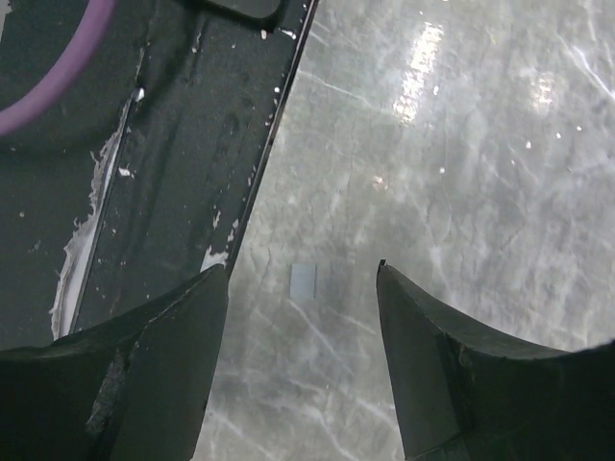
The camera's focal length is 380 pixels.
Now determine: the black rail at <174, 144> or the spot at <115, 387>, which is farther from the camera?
the black rail at <174, 144>
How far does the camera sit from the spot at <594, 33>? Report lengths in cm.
17.7 cm
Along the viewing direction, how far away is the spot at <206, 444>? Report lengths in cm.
19.6 cm
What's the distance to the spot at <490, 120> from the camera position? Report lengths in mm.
180 mm
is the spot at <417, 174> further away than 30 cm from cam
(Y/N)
N
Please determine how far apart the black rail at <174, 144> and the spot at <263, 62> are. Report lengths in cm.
5.5 cm
